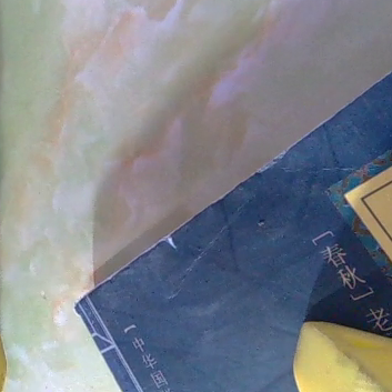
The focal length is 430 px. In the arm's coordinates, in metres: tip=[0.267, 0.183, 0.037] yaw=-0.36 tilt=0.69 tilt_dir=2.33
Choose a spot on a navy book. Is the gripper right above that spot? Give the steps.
Navy book: at (252, 289)
Where the gripper would land: (198, 311)
Offset right in the image ≈ 0.014 m
Offset up in the image ≈ 0.008 m
Image right, in the arm's axes = (cos(yaw), sin(yaw)) = (cos(-0.36), sin(-0.36)) = (0.936, -0.352)
Image up, in the arm's axes = (-sin(yaw), cos(yaw)) = (0.352, 0.936)
Move = offset right × image right + offset up × image up = 0.014 × (0.936, -0.352) + 0.008 × (0.352, 0.936) = (0.016, 0.003) m
New position = tip + move = (0.267, 0.183) + (0.016, 0.003) = (0.283, 0.186) m
Length of the move = √(0.016² + 0.003²) = 0.016 m
Lined up (within 0.02 m)? 0.016 < 0.02, so yes
